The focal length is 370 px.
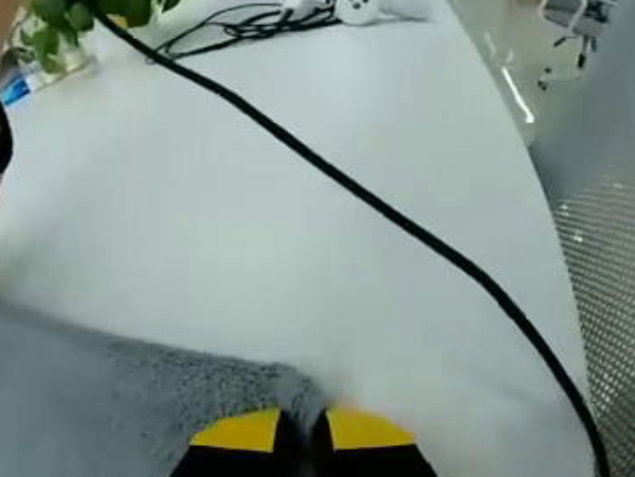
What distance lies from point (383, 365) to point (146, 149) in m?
0.248

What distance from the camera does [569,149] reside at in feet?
0.622

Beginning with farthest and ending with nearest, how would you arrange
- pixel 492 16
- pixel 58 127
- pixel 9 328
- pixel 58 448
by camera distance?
pixel 492 16 → pixel 58 127 → pixel 9 328 → pixel 58 448

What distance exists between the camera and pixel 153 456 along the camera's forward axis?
0.344ft

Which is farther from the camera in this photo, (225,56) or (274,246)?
(225,56)

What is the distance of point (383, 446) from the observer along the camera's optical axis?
0.083 meters

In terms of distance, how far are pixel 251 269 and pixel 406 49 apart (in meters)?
0.326

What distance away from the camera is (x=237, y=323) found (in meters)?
0.157

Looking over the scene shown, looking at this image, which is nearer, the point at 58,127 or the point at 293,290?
the point at 293,290

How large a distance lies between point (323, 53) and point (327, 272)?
0.309 meters

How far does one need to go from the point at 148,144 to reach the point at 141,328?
0.598 ft

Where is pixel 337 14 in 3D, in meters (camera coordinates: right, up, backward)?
(0.029, 0.321, -0.466)

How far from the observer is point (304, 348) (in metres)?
0.146

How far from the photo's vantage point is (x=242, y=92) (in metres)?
0.329

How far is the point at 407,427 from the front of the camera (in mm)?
119

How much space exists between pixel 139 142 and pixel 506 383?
1.026 ft

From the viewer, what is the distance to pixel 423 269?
0.547 feet

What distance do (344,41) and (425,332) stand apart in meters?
0.384

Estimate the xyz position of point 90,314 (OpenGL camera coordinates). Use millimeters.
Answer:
(-120, -40, -167)

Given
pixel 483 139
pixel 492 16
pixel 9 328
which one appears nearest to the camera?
pixel 9 328

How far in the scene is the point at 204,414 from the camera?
11.6 cm

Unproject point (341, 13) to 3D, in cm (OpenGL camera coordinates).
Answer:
(3.3, 31.6, -45.4)

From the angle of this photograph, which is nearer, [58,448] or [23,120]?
[58,448]
